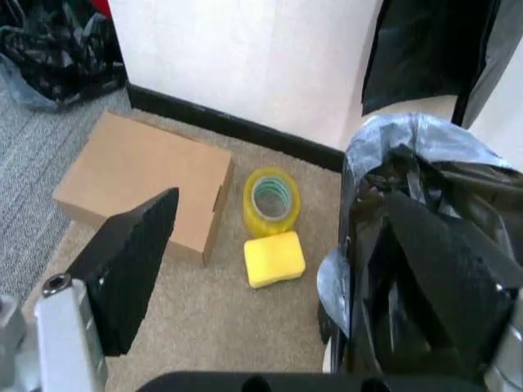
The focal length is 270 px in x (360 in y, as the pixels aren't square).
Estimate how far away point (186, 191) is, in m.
0.518
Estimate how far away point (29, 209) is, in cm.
52.6
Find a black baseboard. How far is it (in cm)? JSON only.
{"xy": [145, 100], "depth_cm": 65.6}
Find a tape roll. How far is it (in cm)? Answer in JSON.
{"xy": [271, 193], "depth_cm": 58.8}
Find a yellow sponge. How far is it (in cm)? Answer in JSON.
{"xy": [274, 259], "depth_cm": 52.0}
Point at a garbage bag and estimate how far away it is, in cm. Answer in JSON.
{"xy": [60, 57], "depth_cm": 62.9}
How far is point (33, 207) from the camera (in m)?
0.530
